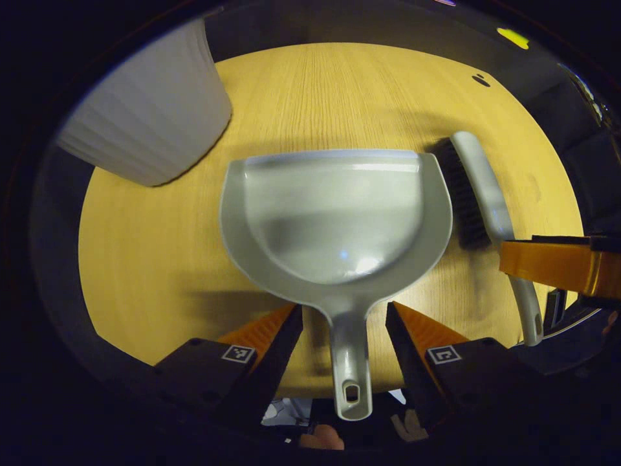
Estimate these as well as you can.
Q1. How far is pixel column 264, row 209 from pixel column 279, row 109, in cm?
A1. around 14.2 cm

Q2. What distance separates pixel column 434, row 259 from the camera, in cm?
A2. around 12.8 cm

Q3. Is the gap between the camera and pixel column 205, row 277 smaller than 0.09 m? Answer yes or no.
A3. no

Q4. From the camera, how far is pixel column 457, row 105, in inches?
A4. around 7.2 in

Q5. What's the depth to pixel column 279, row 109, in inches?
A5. around 7.8 in

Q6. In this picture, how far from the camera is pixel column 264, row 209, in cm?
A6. around 16.9 cm

